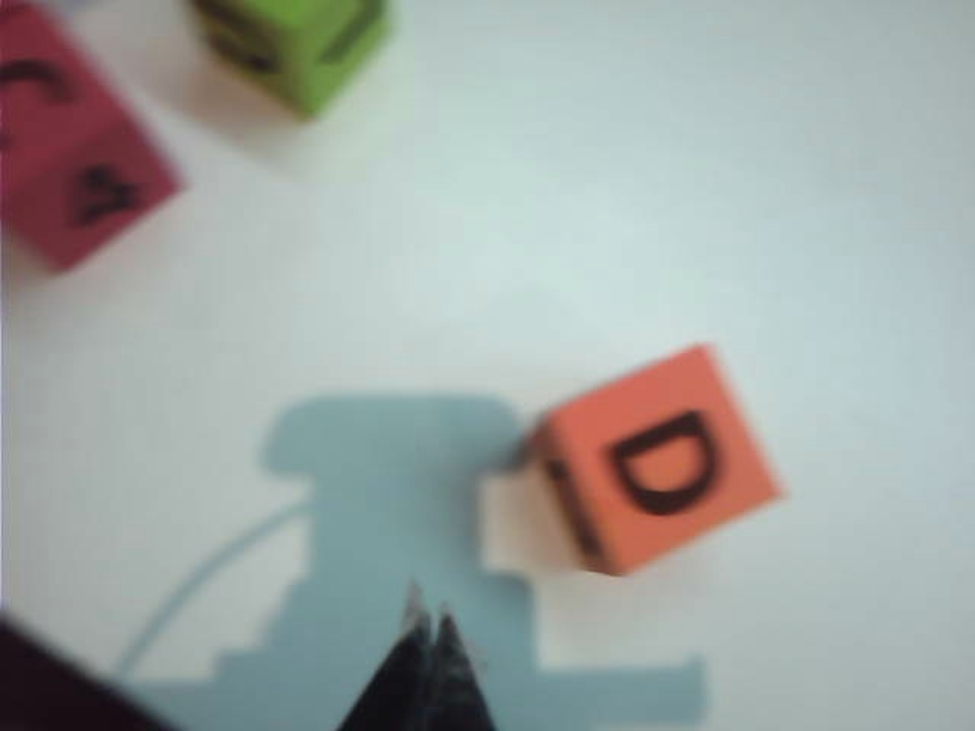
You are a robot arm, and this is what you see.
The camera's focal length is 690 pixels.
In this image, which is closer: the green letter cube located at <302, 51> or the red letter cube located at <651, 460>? The red letter cube.
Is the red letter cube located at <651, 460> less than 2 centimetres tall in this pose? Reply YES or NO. NO.
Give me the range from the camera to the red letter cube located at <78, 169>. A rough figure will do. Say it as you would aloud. Twenty-one centimetres.
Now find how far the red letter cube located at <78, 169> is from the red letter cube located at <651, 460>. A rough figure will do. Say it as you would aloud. Nineteen centimetres.
